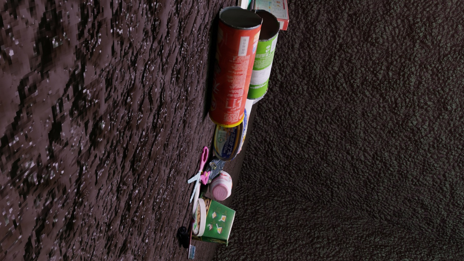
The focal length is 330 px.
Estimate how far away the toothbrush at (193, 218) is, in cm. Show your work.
Edge pixels: (196, 180), (190, 259)
Physical size across the view ≈ 17.7 cm
Size in the image = √((196 - 190)² + (259 - 180)²) = 79 px
Depth = focal length · physical size / size in the image = 330 · 17.7 / 79 = 73.9 cm
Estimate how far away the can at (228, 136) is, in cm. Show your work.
Edge pixels: (245, 109), (218, 159)
Physical size across the view ≈ 14.2 cm
Size in the image = √((245 - 218)² + (159 - 109)²) = 57 px
Depth = focal length · physical size / size in the image = 330 · 14.2 / 57 = 82.2 cm
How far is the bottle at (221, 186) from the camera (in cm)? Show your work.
Edge pixels: (221, 171), (221, 200)
Physical size across the view ≈ 8.2 cm
Size in the image = 200 - 171 = 29 px
Depth = focal length · physical size / size in the image = 330 · 8.2 / 29 = 93.3 cm
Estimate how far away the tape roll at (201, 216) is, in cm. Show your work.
Edge pixels: (203, 199), (198, 236)
Physical size across the view ≈ 8.8 cm
Size in the image = √((203 - 198)² + (236 - 199)²) = 37 px
Depth = focal length · physical size / size in the image = 330 · 8.8 / 37 = 78.5 cm
